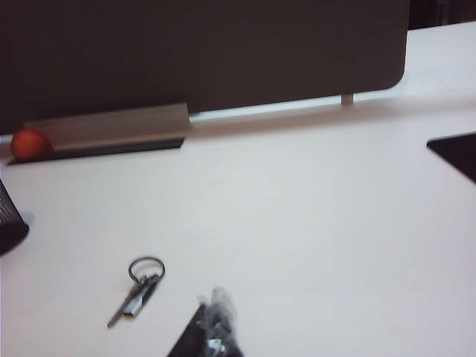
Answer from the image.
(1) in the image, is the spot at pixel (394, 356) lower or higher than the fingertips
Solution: lower
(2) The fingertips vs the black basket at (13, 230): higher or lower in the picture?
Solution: lower
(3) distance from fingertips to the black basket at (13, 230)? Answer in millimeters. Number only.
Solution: 449
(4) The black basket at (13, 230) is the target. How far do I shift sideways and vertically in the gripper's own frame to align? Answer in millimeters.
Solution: left: 293, then down: 206
